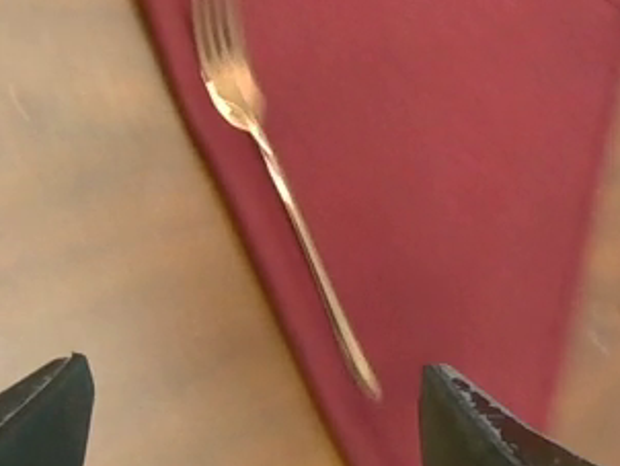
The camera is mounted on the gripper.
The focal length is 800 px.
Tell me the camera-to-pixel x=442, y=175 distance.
44.2 centimetres
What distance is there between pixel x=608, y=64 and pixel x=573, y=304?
16.0 centimetres
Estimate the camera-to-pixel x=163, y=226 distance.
34.2 centimetres
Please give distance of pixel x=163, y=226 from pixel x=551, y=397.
29.3 centimetres
